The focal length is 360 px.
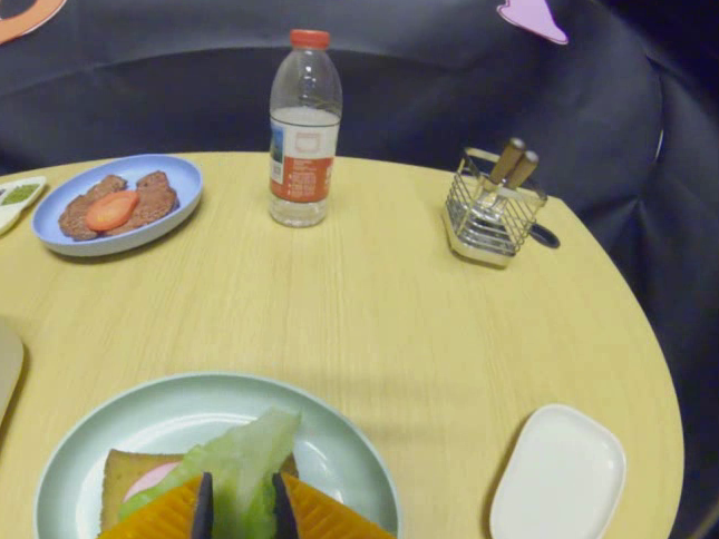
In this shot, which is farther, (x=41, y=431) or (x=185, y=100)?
(x=185, y=100)

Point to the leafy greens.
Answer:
[242,473]

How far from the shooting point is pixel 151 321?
9.35 inches

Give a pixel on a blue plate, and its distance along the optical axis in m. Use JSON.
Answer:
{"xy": [167, 223], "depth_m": 0.301}

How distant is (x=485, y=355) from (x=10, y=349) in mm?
368

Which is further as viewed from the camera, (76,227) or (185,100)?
(185,100)

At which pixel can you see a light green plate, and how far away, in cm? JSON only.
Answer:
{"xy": [192, 407], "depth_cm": 18.3}

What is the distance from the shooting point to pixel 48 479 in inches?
4.07

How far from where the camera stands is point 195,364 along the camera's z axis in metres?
0.218

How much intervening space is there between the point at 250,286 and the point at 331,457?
0.172m

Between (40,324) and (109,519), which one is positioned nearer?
(109,519)

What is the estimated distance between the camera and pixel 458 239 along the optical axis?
1.236 feet

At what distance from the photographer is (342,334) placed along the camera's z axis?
0.270m

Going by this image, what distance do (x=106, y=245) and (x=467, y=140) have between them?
665mm

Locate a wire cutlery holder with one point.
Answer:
(493, 212)

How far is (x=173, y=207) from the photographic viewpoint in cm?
33.9

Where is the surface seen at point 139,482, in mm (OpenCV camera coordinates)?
(-103, 122, 123)

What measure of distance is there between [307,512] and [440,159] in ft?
2.356

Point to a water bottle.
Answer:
(303, 128)

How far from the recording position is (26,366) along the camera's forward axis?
170mm

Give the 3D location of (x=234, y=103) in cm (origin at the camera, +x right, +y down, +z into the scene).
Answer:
(-18.6, -34.5, 54.1)

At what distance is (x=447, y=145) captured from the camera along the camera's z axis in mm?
668
